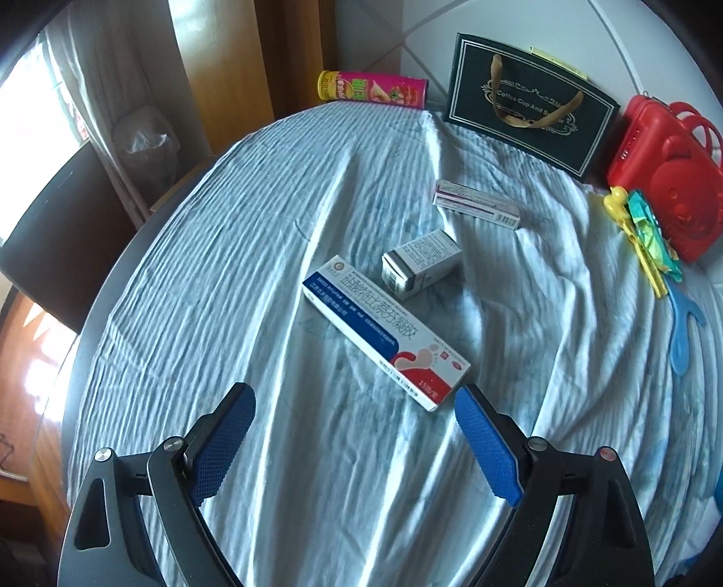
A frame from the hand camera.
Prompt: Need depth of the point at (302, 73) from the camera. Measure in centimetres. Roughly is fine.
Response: 42

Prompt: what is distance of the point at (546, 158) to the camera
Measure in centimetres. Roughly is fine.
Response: 33

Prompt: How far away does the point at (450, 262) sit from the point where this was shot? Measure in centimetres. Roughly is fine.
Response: 21

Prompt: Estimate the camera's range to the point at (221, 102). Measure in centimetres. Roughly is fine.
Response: 50

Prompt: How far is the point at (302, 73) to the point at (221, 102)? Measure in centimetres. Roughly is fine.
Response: 25

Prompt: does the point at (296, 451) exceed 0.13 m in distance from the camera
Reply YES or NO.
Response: YES

